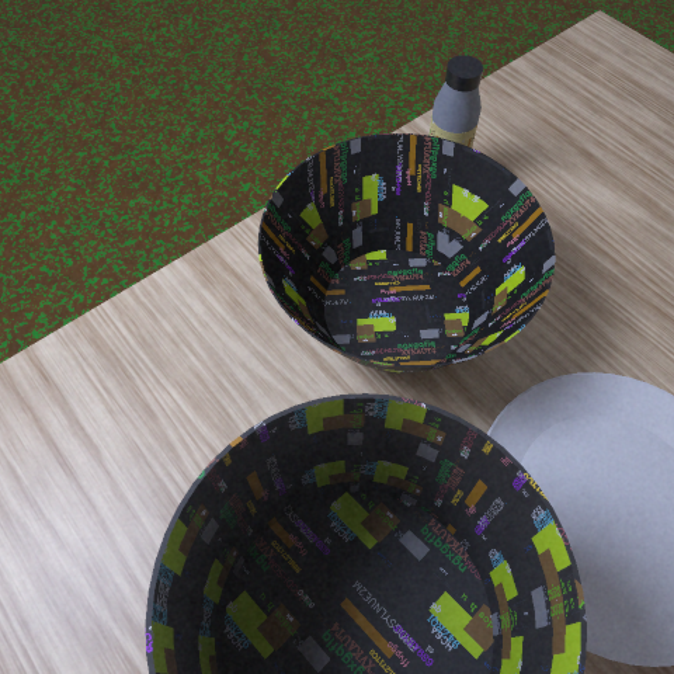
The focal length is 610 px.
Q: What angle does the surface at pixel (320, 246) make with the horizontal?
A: 64 deg.
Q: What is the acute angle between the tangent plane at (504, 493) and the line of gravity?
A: 0 deg.
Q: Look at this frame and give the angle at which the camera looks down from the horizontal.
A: 60 deg.
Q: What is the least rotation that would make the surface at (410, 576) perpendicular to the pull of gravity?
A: 0 deg.
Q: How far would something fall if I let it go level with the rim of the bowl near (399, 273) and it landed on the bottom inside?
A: 9.5 centimetres.
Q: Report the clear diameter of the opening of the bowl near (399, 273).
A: 21.4 centimetres.
